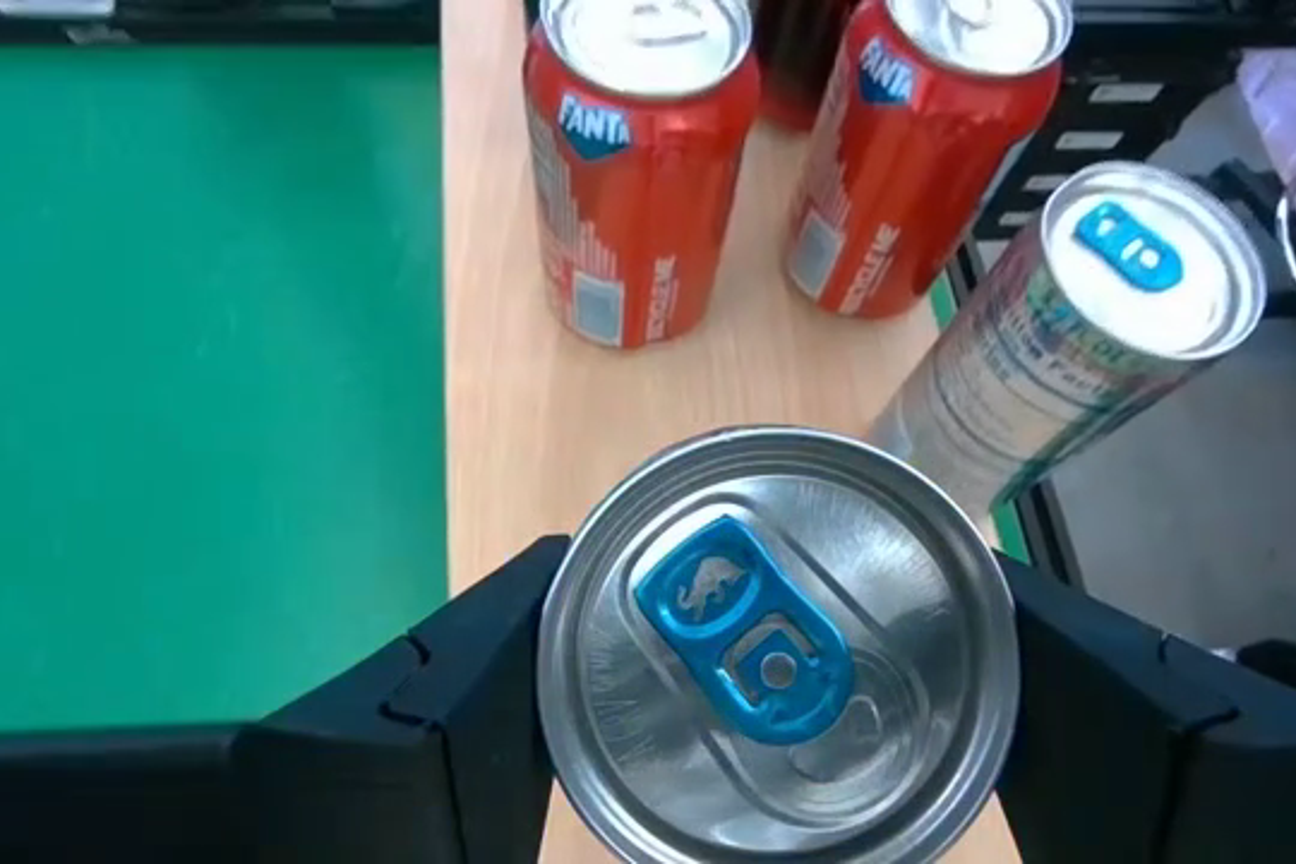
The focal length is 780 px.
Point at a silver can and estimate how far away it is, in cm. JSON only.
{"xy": [1117, 301], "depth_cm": 16.8}
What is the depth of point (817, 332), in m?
0.31
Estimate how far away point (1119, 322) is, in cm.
16.6
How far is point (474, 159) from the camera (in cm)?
32.3
